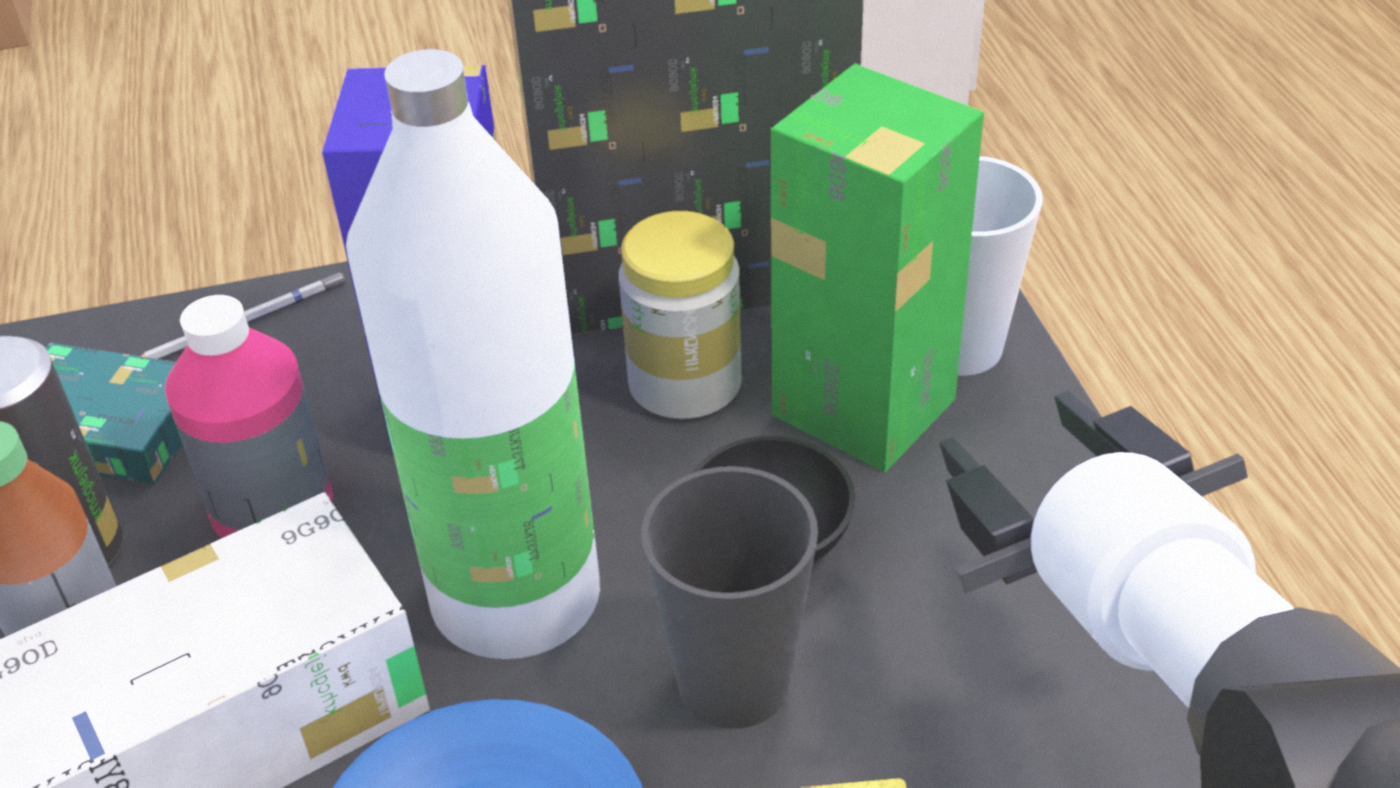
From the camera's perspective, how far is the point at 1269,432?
193.3 centimetres

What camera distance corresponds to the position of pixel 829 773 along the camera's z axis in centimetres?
74.8

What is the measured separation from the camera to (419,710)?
2.548 feet

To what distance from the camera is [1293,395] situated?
197.7 cm

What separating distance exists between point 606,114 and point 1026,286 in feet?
4.45

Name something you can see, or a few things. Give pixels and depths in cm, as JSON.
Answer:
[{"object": "cup", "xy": [731, 554], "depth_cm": 76.9}, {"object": "pencil", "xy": [258, 312], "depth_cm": 99.6}]

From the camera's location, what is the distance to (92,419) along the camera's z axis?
0.90 m

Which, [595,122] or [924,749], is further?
[595,122]

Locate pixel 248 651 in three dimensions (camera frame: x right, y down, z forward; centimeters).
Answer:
(-20.0, 11.4, 71.5)

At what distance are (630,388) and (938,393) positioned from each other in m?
0.17

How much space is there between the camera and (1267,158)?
2336 mm

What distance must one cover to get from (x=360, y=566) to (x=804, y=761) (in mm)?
226

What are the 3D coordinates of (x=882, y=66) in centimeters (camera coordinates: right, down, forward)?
(21.8, -39.2, 193.1)

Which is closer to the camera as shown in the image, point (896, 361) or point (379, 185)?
point (379, 185)

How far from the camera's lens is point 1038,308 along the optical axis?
83.14 inches

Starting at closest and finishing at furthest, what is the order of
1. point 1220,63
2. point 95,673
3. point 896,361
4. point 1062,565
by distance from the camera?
point 1062,565, point 95,673, point 896,361, point 1220,63

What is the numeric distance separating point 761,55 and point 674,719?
1.165 ft

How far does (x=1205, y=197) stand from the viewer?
7.458 ft
